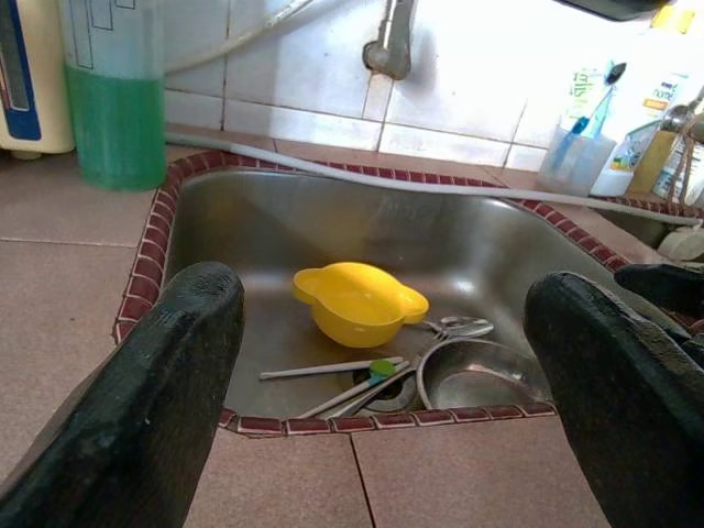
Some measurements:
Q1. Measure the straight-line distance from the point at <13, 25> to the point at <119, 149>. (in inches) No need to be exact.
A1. 3 inches.

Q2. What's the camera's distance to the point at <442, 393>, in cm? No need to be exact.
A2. 43 centimeters.

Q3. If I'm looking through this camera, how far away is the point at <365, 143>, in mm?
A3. 543 millimeters.

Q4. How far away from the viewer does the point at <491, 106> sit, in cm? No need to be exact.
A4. 57 centimeters.

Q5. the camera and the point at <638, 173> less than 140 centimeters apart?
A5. Yes.

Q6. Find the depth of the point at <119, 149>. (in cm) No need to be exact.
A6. 31 centimeters.

